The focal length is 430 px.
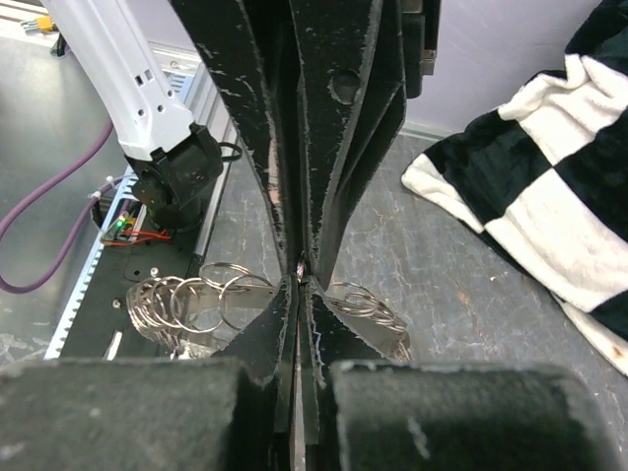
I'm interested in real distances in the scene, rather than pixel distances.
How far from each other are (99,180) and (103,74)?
225mm

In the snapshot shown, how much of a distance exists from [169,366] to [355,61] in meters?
0.090

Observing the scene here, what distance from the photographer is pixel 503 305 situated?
1.829 feet

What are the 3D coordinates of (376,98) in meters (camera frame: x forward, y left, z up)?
(0.140, -0.020, 0.045)

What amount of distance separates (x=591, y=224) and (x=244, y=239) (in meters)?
0.407

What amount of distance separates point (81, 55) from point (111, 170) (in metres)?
0.229

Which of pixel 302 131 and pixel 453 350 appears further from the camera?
pixel 453 350

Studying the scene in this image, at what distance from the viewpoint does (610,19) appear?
49.2 cm

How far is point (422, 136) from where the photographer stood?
70.0 centimetres

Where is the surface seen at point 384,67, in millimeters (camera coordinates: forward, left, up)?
(130, -22, 51)

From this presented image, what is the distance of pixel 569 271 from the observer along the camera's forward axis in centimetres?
53.0

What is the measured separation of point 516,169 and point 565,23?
0.224 m

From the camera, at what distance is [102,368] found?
0.034 meters

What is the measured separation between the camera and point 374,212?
0.595 m

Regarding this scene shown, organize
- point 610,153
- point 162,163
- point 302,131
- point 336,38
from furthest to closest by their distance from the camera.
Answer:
point 610,153
point 162,163
point 302,131
point 336,38

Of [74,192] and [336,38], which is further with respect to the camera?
[74,192]

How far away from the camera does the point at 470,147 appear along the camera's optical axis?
62.1cm

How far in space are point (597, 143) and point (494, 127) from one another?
0.139 m

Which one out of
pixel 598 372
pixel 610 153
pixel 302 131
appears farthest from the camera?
pixel 598 372

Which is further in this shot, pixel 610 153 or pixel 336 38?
pixel 610 153

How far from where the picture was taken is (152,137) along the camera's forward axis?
38.2 cm

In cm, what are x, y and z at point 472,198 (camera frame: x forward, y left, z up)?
(60.6, -22.4, 5.2)

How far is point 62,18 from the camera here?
322mm
